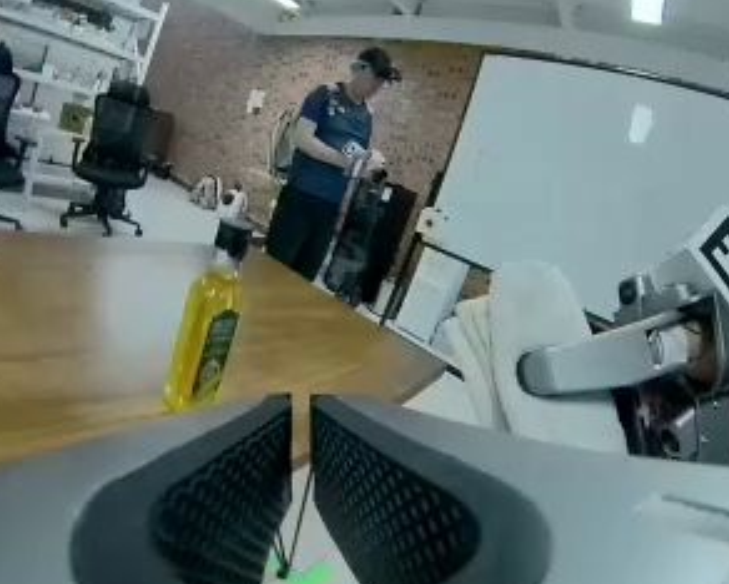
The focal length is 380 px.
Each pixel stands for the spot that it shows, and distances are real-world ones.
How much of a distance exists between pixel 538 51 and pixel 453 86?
0.781m

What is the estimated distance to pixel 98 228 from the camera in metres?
2.409

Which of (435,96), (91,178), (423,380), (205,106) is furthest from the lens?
(205,106)

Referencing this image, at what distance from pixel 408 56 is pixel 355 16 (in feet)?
3.166

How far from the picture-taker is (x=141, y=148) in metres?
2.564

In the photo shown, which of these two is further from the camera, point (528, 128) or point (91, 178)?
point (91, 178)

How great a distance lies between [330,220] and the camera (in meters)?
1.954

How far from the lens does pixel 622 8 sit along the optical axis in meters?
2.154

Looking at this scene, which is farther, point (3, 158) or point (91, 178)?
point (91, 178)

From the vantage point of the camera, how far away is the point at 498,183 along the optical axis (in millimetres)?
1425

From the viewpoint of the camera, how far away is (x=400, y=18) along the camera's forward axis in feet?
10.478

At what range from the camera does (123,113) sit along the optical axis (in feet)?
7.726

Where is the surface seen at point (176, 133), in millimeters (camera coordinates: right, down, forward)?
(-2996, -2485, 5144)

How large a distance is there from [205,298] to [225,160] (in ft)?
16.095

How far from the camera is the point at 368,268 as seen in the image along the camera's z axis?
10.200 ft

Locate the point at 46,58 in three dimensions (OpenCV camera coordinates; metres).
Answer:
(-3.588, -2.539, 2.787)

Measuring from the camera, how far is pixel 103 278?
1.682 ft

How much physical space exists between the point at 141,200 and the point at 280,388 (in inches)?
156.33

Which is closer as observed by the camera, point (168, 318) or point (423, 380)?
point (168, 318)

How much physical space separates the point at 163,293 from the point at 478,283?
110.09 inches

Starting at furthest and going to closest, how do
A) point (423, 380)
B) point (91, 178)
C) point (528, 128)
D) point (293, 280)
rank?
point (91, 178) > point (528, 128) > point (293, 280) > point (423, 380)

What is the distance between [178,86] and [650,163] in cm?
639.5

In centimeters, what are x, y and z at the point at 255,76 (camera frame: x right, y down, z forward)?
(-139.2, -284.5, 428.2)
